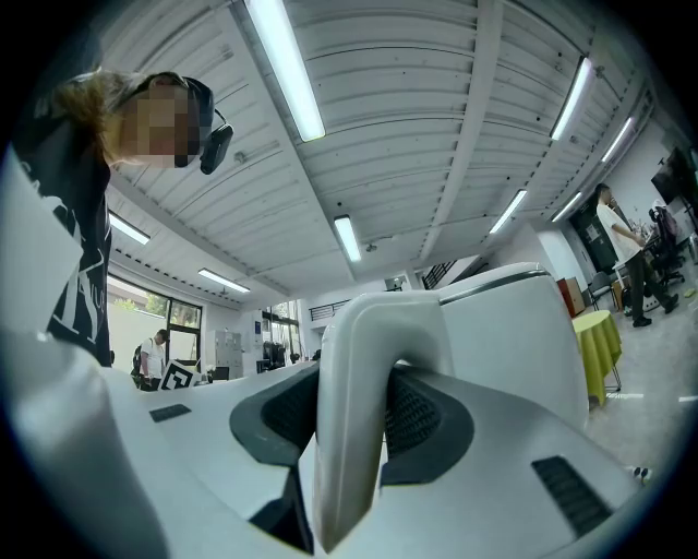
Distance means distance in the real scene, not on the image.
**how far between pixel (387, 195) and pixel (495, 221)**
The actual distance between pixel (387, 195) and pixel (495, 221) is close to 3.03 meters.

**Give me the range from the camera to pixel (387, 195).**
Pixel (387, 195) appears at a camera distance of 2.23 meters.

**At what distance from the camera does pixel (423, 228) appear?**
From the look of it, pixel (423, 228) is 2.94 meters from the camera.

